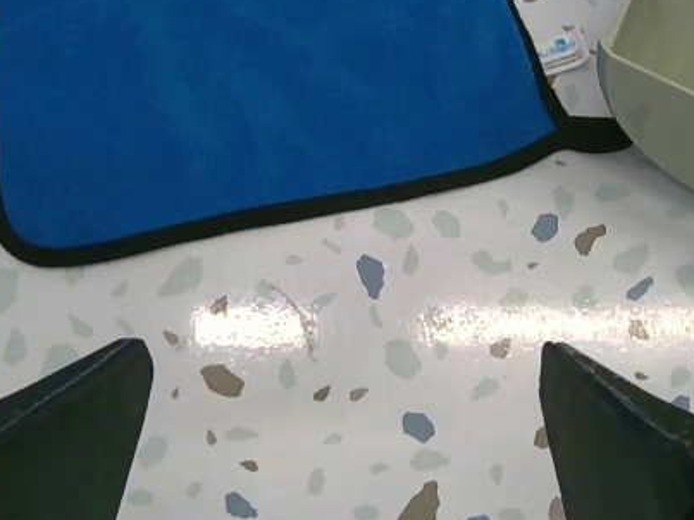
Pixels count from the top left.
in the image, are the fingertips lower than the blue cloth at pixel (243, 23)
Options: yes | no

yes

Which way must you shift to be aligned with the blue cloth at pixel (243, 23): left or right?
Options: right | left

left

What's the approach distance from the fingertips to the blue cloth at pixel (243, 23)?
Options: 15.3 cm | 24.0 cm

24.0 cm

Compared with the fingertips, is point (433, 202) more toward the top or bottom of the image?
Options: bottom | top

top

